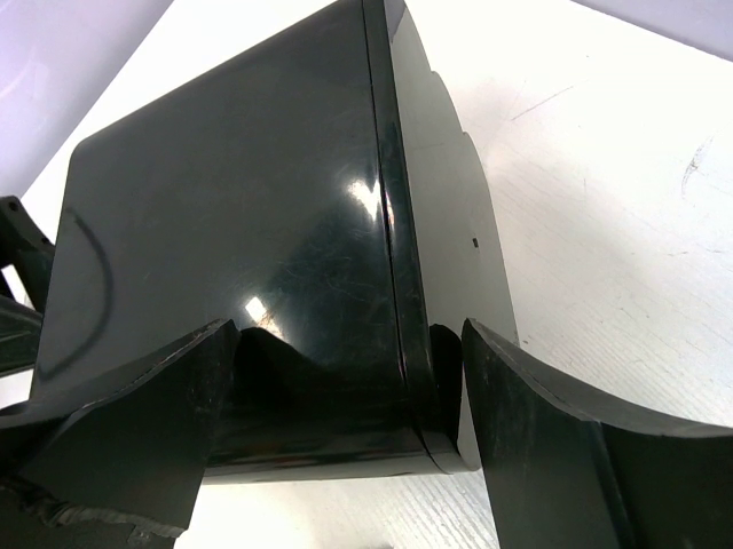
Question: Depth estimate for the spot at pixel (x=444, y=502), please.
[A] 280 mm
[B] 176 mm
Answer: A

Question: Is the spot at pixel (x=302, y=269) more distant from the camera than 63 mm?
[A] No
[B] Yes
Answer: B

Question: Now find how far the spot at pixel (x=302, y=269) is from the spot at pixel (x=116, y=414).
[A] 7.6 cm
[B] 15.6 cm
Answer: A

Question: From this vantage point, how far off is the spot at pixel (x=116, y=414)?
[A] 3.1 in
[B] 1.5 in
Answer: A

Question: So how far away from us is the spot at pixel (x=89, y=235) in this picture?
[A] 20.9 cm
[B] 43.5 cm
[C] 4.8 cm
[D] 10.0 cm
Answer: A

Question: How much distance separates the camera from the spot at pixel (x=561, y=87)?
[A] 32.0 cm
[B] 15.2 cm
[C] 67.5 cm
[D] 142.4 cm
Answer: A

